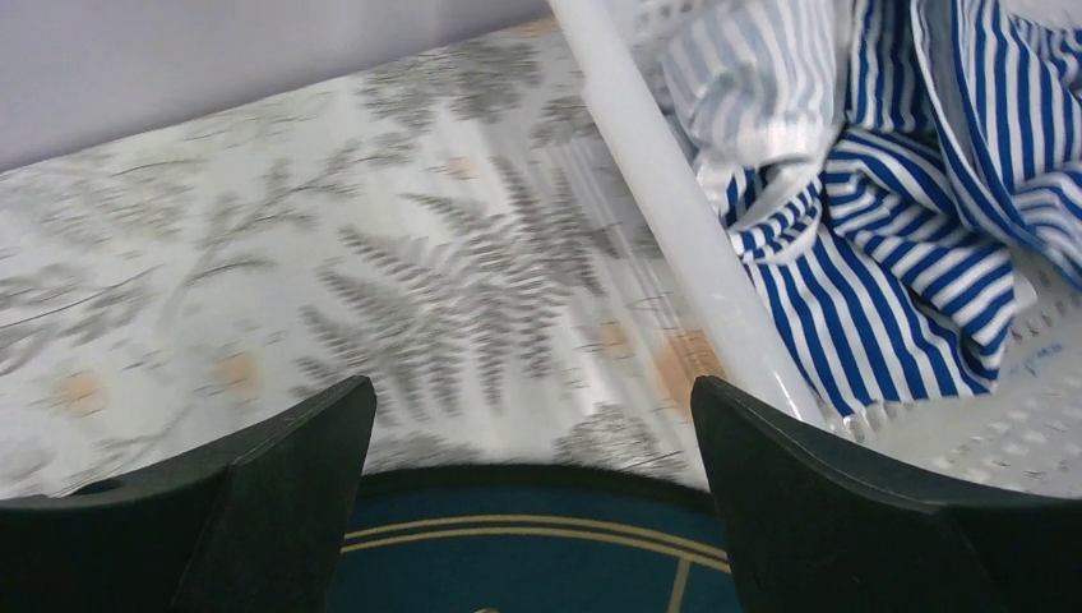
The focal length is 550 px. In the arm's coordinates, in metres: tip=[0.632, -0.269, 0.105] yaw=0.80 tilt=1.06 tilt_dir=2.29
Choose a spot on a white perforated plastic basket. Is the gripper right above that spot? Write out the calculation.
White perforated plastic basket: pixel (1000, 439)
Going straight down, the gripper lands at: (512, 392)
Offset right in the image ~ 0.227 m
Offset up in the image ~ -0.022 m
Image right, in the arm's axes = (cos(yaw), sin(yaw)) = (cos(0.80), sin(0.80)) = (0.697, 0.717)
Image up, in the arm's axes = (-sin(yaw), cos(yaw)) = (-0.717, 0.697)
Move = offset right * image right + offset up * image up = 0.227 * (0.697, 0.717) + (-0.022) * (-0.717, 0.697) = (0.174, 0.147) m
New position = tip + move = (0.632, -0.269) + (0.174, 0.147) = (0.806, -0.122) m
Distance to move = sqrt(0.174**2 + 0.147**2) = 0.228 m
Lined up (within 0.02 m)? 0.228 >= 0.02, so no
